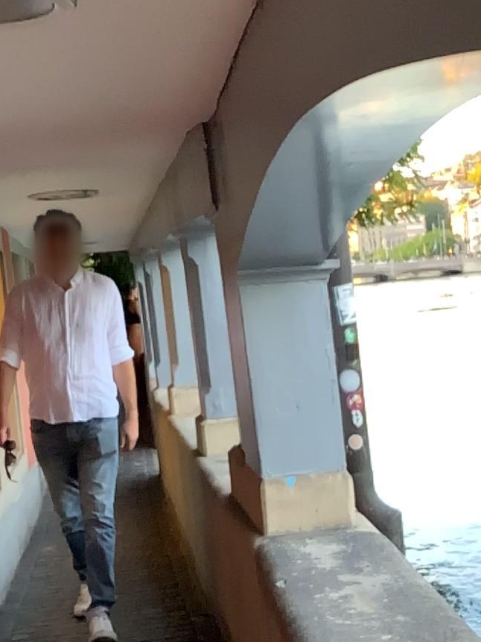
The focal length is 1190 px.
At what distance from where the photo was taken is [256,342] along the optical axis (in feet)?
12.7

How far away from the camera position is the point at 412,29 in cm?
111

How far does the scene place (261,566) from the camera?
11.3 ft

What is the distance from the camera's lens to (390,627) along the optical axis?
2.76 m

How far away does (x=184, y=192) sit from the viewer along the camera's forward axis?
442 cm

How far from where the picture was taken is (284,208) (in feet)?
9.76

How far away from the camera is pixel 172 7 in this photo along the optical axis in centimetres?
217

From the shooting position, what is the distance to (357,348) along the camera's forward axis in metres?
4.16

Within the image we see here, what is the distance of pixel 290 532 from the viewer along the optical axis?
3.77 m
